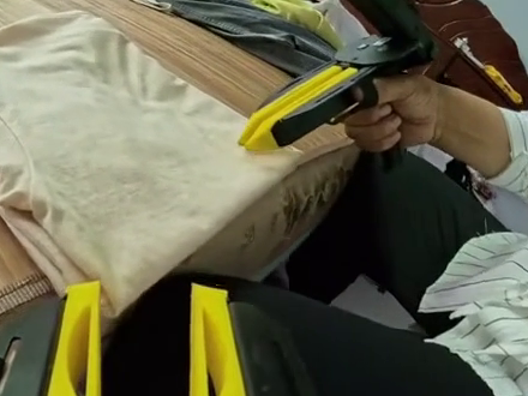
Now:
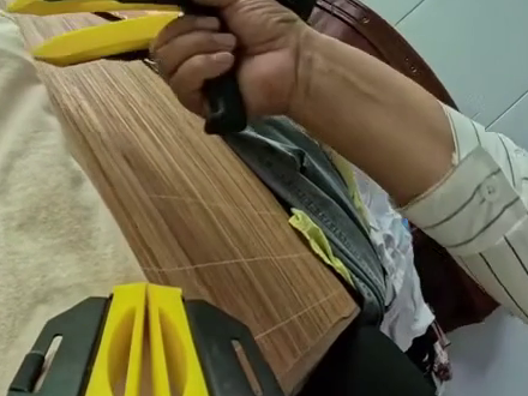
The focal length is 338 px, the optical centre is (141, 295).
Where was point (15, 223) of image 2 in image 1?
[158, 99]
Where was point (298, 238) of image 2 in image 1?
hidden
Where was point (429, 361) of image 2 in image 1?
[467, 182]
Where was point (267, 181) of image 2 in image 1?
[275, 63]
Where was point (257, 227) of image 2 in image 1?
[274, 90]
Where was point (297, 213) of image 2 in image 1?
[302, 77]
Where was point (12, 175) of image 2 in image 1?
[145, 83]
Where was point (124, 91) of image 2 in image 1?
[159, 35]
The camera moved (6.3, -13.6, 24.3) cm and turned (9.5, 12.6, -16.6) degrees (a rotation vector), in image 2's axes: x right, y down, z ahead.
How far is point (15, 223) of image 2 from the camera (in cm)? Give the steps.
Same point in image 1: (158, 99)
Lens distortion: too large to triangulate
Depth ~ 17.8 cm
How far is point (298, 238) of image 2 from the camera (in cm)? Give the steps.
Same point in image 1: hidden, so can't triangulate
Depth ~ 50.2 cm
